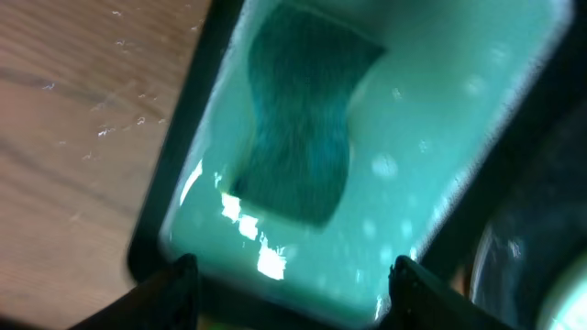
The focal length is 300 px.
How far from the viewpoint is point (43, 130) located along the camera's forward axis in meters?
0.195

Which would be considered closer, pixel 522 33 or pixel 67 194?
pixel 522 33

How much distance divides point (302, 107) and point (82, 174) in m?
0.159

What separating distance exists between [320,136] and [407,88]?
0.197ft

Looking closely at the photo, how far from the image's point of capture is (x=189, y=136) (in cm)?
19.2

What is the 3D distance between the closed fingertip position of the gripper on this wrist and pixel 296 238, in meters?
0.116

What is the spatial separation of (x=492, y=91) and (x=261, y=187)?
156 mm

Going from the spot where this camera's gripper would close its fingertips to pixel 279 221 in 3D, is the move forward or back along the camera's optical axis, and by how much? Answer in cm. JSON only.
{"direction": "forward", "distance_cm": 11.1}

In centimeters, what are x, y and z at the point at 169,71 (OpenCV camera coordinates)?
(-7.9, -5.9, 18.5)

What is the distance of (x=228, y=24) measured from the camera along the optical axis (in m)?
0.174

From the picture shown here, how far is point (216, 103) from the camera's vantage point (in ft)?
0.606

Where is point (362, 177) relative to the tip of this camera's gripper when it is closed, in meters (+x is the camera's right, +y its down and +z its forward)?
(0.045, -0.026, 0.101)

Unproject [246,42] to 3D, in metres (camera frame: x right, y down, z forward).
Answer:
(-0.029, -0.072, 0.174)

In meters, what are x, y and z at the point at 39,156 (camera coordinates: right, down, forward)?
(-0.174, -0.006, 0.200)

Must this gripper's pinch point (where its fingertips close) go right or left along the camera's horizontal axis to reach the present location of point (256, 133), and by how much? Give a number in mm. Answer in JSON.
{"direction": "left", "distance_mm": 24}

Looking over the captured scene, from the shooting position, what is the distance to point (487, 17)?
16.8 centimetres

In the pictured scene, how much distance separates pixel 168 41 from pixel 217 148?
71 millimetres

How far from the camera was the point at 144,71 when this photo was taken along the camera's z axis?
185 millimetres

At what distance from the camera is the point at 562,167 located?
193 millimetres

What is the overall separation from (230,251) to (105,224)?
9.4 cm

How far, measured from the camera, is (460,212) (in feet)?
0.660

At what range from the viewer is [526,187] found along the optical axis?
7.74 inches

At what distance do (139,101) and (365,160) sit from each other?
150mm

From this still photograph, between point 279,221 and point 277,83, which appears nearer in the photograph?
point 277,83
